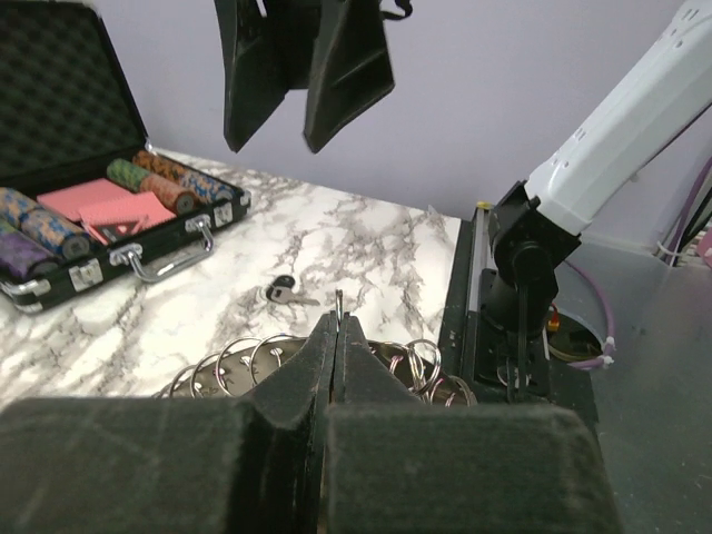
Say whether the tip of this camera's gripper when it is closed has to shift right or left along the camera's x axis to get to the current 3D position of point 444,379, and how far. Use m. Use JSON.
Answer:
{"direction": "right", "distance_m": 0.087}

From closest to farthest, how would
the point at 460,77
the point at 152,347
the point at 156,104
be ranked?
the point at 152,347
the point at 460,77
the point at 156,104

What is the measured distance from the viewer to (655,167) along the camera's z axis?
0.621 metres

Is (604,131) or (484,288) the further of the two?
(484,288)

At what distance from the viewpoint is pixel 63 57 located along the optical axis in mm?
582

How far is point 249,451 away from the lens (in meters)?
0.041

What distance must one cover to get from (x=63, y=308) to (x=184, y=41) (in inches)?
20.24

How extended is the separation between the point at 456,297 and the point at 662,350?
9.24 inches

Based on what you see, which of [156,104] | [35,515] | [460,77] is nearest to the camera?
[35,515]

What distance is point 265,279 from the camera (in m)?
0.504

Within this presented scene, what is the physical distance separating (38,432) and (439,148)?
2.374 feet

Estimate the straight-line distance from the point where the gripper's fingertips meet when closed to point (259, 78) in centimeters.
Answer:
19.9

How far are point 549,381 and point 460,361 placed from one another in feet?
0.282

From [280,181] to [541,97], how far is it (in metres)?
0.421

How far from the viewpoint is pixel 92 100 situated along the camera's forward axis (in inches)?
24.25

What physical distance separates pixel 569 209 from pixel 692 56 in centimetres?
13.1

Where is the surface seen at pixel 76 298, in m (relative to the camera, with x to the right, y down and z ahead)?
(-0.286, 0.027, 0.436)

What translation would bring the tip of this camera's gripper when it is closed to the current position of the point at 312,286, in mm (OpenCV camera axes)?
(-48, -2, 356)

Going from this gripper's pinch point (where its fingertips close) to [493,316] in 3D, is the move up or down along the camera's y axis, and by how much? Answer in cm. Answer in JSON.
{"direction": "down", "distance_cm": 2.9}

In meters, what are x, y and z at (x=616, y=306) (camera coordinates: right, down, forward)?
(0.327, 0.043, 0.547)

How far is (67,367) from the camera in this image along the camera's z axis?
367 millimetres

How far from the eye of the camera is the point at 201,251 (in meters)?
0.519

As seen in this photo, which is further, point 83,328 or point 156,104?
point 156,104

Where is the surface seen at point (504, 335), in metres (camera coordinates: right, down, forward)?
(0.154, 0.067, 0.460)

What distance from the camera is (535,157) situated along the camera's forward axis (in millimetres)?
676

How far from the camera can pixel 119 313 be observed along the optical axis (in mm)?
428

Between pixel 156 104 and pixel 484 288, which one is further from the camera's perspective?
pixel 156 104
